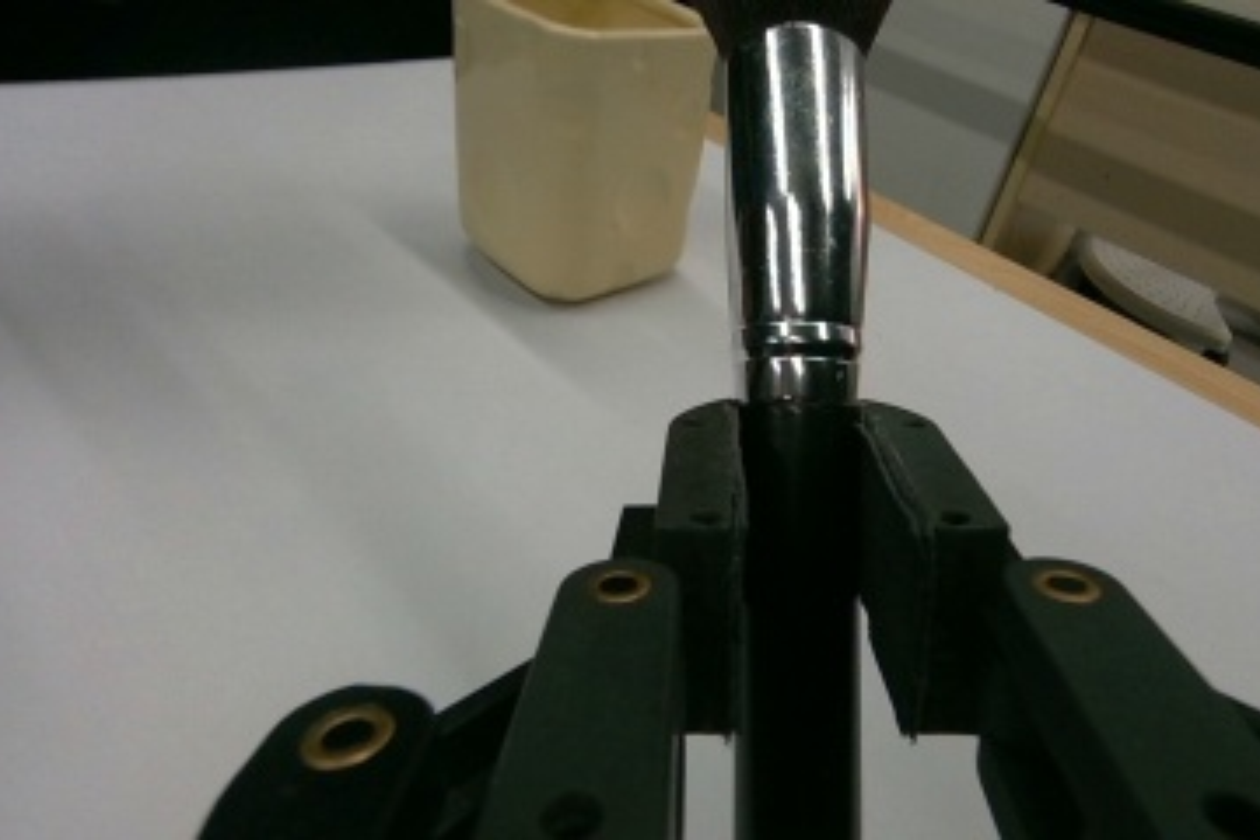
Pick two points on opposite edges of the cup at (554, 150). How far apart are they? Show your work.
Physical size ~ 9.6 cm
Opposite edges: (460, 150), (698, 150)
Size in pixels = 698 - 460 = 238 px
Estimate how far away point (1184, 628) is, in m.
0.244
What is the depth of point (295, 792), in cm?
5.1
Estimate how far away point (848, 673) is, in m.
0.087
